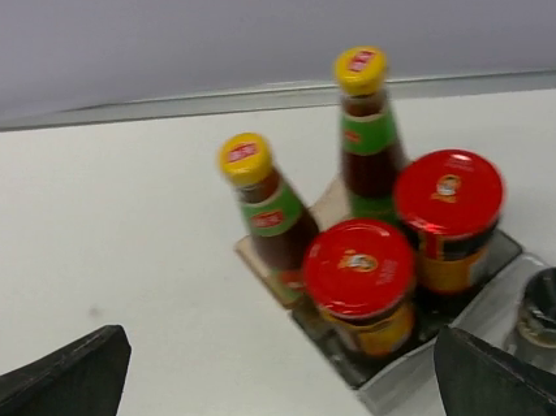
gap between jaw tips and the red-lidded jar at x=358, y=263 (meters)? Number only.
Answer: 0.166
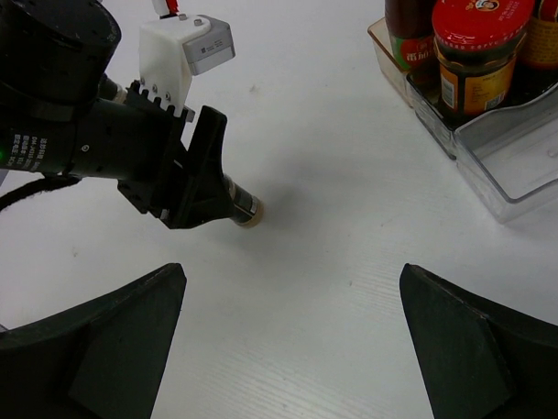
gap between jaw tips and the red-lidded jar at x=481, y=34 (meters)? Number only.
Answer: 0.222
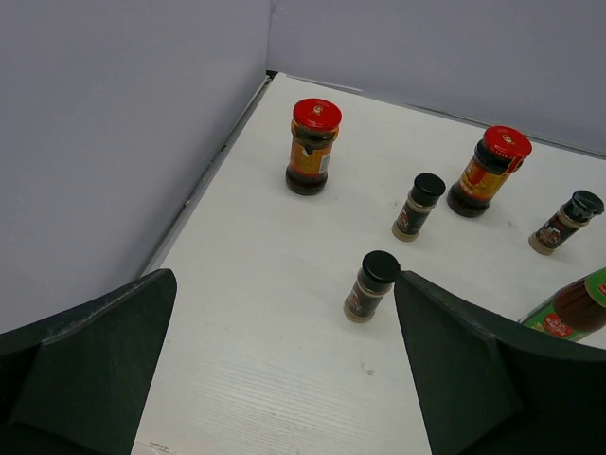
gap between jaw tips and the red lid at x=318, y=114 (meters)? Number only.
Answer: 0.386
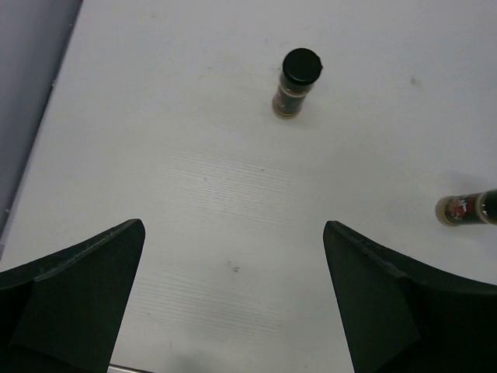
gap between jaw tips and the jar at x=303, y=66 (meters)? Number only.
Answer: 0.231
